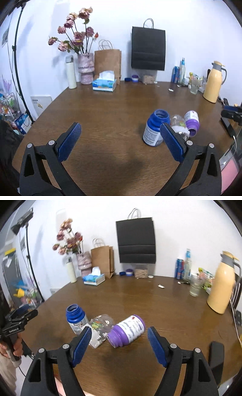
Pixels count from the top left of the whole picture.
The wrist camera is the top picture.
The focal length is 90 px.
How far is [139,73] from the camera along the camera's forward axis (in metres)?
0.796

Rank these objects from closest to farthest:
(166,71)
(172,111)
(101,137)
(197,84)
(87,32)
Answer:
(101,137) < (172,111) < (87,32) < (197,84) < (166,71)

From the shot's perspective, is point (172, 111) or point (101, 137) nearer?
point (101, 137)

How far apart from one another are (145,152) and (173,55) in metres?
0.862

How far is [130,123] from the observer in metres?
0.325

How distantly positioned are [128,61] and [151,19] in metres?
0.454

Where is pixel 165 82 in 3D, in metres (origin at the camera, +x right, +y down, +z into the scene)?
(0.423, -0.130, 0.802)

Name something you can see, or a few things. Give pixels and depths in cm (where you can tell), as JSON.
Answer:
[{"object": "clear printed bottle", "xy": [179, 126]}, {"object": "blue cup-like jar", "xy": [156, 127], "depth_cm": 20.5}, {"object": "tissue box", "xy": [105, 85], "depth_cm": 55.7}, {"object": "white flask", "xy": [71, 72], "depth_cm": 56.9}, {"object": "flower vase", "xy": [86, 68], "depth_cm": 62.8}, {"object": "purple jar", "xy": [192, 123], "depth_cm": 22.9}]

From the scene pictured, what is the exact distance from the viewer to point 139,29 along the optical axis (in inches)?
20.92

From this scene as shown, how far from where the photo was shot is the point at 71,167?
0.157 meters

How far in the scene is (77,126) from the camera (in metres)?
0.094

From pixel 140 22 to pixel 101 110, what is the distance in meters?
0.745

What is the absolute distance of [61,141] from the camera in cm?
6.3

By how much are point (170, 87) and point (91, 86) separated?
2.056 ft

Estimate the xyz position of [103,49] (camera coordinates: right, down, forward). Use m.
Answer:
(-0.136, -0.380, 0.683)

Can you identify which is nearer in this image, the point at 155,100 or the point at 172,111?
the point at 172,111

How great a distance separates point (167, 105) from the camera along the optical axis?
439mm

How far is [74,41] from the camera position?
466 millimetres
